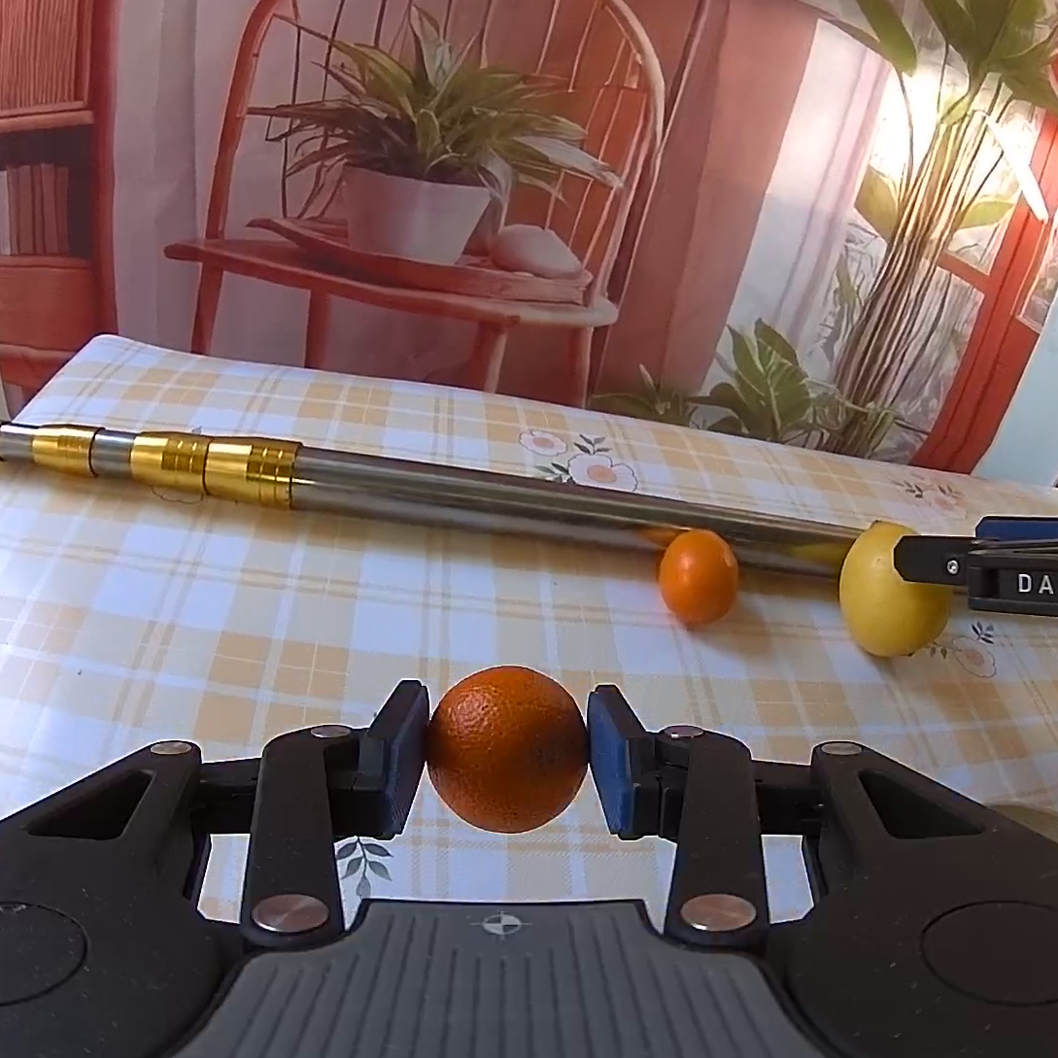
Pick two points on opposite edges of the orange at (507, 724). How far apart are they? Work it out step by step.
Actual span ≈ 3.3 cm
Endpoints: (507, 665), (507, 833)
Span in pixels = 833 - 665 = 168 px
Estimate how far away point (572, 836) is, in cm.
22.0
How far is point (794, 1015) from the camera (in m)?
0.046
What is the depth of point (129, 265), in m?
0.661
